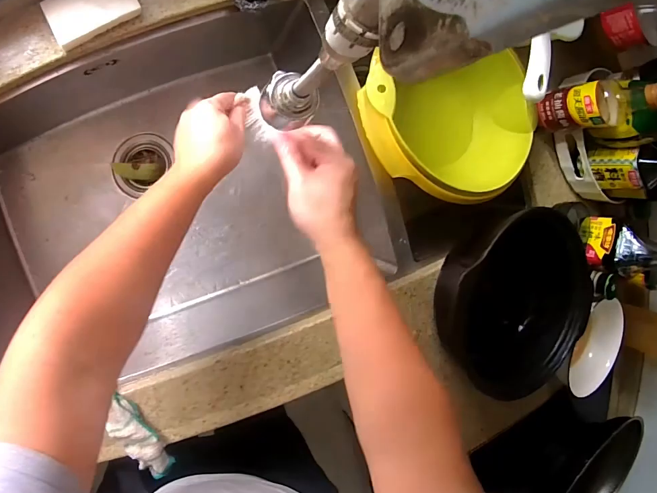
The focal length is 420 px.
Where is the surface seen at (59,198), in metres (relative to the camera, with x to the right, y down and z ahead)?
(-0.431, -0.080, 0.565)

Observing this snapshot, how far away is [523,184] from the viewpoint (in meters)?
0.61

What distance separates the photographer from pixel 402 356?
35.7 centimetres

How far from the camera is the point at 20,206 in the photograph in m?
0.54

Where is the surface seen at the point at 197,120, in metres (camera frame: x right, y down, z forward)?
(-0.138, -0.138, 0.418)

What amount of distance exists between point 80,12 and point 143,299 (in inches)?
12.84

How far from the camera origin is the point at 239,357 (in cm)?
47.3

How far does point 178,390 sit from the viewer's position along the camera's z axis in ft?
1.49

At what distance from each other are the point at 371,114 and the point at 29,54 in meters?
0.41

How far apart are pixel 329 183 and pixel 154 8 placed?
29.1 cm

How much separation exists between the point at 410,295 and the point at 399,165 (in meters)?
0.17

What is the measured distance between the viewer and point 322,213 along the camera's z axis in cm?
38.9

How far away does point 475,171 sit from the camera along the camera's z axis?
54.9cm

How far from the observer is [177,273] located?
0.67m

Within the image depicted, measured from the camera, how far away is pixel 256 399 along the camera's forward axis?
48.5cm

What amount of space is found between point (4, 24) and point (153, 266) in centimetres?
36.4

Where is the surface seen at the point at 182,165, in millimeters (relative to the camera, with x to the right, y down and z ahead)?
(-141, -81, 384)
